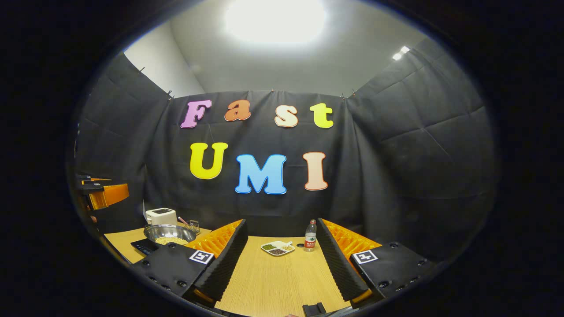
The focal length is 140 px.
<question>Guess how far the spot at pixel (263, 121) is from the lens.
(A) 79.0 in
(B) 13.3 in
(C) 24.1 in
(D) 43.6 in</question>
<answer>D</answer>
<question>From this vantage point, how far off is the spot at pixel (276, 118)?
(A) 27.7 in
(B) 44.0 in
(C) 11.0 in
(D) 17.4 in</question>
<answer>B</answer>
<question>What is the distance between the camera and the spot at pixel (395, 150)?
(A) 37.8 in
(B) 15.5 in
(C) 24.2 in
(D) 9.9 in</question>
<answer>C</answer>
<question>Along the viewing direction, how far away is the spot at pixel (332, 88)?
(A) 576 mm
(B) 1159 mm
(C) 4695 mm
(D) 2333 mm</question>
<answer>D</answer>
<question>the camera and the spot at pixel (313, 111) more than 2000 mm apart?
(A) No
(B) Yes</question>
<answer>A</answer>
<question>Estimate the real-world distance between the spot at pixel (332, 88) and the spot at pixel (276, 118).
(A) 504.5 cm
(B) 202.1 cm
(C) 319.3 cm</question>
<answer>B</answer>
